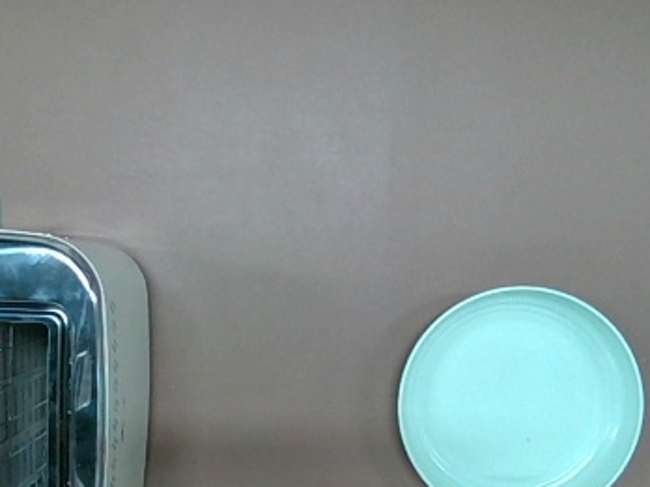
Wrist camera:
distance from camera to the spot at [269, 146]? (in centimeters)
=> 62.3 centimeters
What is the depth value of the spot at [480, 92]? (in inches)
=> 25.1 inches
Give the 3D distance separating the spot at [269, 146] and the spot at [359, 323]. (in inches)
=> 6.7 inches
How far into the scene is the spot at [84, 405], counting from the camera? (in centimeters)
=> 43.1 centimeters
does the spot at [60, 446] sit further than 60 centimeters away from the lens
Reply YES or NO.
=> NO
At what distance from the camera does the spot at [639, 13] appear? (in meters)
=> 0.648 meters
